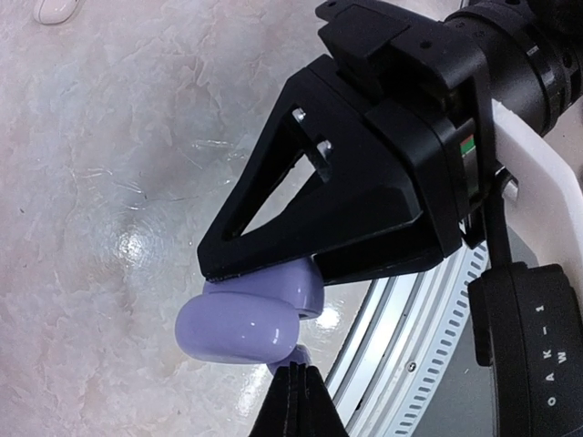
Query: Who's closer to the camera, the small lilac earbud @ column 293, row 358 or the spot at column 516, row 237? Format: JSON
Result: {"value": "small lilac earbud @ column 293, row 358"}
Query: From where this photo was taken, how far away is the spot at column 177, row 203 in cm? Format: JSON
Result: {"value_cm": 23.5}
Query: How much extra depth does the aluminium frame rail @ column 414, row 341 have over the spot at column 499, row 109 in cm? Format: JSON
Result: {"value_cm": 21.4}
Query: Give me the depth of the lilac charging case @ column 239, row 330. Give it in cm. Format: JSON
Result: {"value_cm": 8.4}
Query: I want to know how far the lilac charging case @ column 239, row 330 is from the aluminium frame rail @ column 414, row 341. Give it in cm. Format: JSON
Result: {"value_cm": 25.4}
Query: Which is farther away in this picture, the spot at column 481, row 168 or the spot at column 151, row 93? Format: JSON
Result: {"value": "spot at column 151, row 93"}
Query: The spot at column 168, row 133 — depth in cm? Format: JSON
Result: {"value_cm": 23.4}
Query: For this image, determine the depth of the spot at column 385, row 385. Give it in cm. Format: JSON
Result: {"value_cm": 27.3}
